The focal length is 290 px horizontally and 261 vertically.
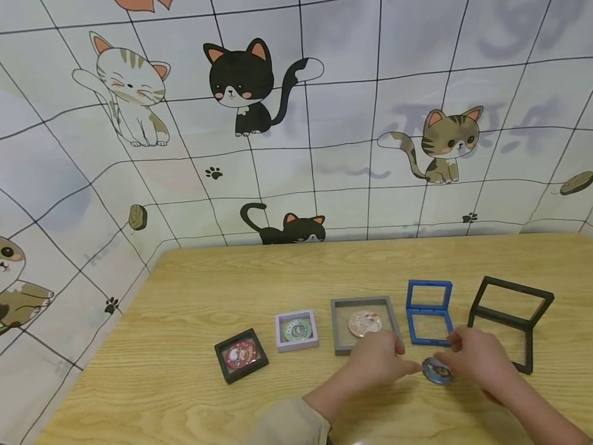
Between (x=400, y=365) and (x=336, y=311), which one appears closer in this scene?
(x=400, y=365)

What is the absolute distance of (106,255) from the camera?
0.556 m

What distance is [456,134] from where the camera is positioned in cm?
54.1

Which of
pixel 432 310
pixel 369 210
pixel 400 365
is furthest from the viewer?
pixel 369 210

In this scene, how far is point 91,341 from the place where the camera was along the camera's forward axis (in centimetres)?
52.3

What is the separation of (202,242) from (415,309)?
52.5 centimetres

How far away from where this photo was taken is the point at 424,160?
0.578 metres

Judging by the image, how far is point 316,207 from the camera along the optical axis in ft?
2.216

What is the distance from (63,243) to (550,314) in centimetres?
81.0

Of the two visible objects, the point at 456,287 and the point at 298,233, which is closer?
the point at 456,287

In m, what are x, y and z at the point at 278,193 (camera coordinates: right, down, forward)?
(-0.039, -0.070, 0.649)

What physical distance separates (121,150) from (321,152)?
37.8cm

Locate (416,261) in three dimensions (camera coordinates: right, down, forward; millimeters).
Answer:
(260, 94, 626)

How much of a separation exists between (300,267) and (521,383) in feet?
1.388

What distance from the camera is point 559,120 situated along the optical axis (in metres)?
0.523

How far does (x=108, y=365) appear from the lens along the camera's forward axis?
0.504 meters

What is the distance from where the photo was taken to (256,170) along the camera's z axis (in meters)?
0.612

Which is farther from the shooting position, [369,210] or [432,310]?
[369,210]

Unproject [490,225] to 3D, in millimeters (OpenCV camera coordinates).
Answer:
(455, 7, 673)

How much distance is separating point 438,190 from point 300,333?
0.434 meters

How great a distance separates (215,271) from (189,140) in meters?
0.316

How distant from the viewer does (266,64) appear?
470mm

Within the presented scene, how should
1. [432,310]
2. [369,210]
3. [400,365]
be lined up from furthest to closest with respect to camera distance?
[369,210]
[432,310]
[400,365]
